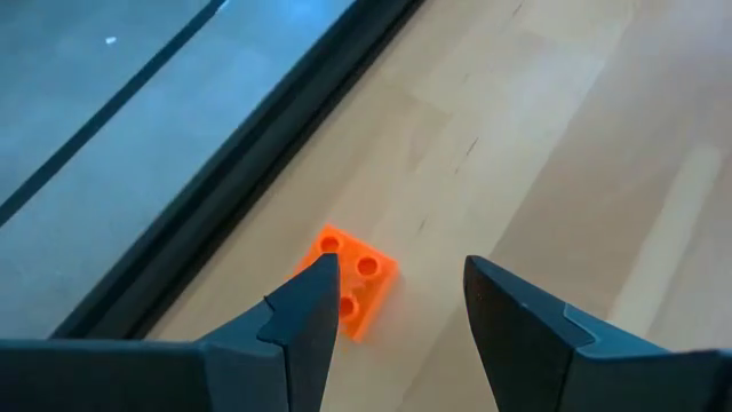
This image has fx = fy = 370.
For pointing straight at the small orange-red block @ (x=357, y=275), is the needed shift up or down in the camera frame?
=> Down.
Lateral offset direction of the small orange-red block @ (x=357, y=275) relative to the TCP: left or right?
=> Left.
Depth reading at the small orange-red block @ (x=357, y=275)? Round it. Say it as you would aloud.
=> Thirteen centimetres.
